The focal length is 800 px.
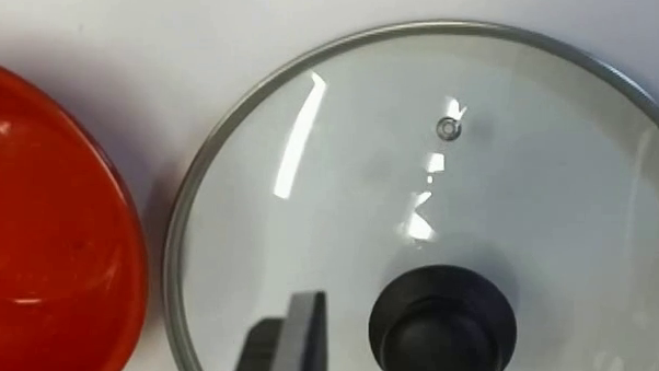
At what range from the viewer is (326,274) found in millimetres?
360

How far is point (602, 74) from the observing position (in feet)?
1.036

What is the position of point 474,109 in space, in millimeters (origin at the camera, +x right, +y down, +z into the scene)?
(60, -31, 329)

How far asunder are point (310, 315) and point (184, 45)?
0.219m

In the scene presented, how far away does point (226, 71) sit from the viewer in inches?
13.44

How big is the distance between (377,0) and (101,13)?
4.49 inches

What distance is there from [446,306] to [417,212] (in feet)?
0.182

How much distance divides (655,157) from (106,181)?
21.7 cm

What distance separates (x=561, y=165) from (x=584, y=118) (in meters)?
0.021

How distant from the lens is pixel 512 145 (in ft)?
1.085

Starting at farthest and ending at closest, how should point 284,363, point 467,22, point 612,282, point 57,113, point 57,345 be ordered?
point 57,345 → point 612,282 → point 467,22 → point 57,113 → point 284,363

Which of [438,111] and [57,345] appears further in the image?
[57,345]

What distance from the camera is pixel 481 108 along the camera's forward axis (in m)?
0.329

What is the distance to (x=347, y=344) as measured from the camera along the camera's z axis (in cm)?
36.8

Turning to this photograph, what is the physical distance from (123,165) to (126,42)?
5.3cm

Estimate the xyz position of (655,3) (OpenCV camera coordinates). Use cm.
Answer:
(12.7, -7.1, 30.8)

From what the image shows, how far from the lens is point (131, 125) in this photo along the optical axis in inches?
13.95

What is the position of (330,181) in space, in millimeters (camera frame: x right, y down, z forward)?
(1, -2, 347)

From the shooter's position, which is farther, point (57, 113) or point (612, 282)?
point (612, 282)

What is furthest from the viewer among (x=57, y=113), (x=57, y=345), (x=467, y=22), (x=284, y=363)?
(x=57, y=345)

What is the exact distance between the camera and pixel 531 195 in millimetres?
335

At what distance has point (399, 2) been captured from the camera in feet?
1.059

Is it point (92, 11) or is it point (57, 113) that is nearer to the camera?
point (57, 113)
